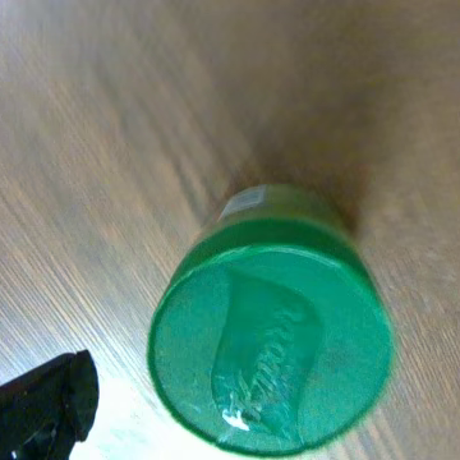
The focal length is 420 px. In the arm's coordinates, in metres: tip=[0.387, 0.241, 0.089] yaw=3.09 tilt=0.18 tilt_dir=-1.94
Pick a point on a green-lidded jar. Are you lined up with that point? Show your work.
Green-lidded jar: pixel (270, 352)
Where the gripper would land: (286, 348)
Error right in the image: about -0.004 m
Error up in the image: about 0.000 m
Image right, in the arm's axes = (cos(yaw), sin(yaw)) = (cos(3.09), sin(3.09)) = (-0.999, 0.052)
Image up, in the arm's axes = (-sin(yaw), cos(yaw)) = (-0.052, -0.999)
Move = error right * image right + error up * image up = -0.004 * (-0.999, 0.052) + 0.000 * (-0.052, -0.999) = (0.004, 0.000) m
Target = tip + move = (0.387, 0.241) + (0.004, 0.000) = (0.391, 0.241) m
Length of the move = sqrt(0.004^2 + 0.000^2) = 0.004 m
Lined up (within 0.02 m)? 0.004 < 0.02, so yes
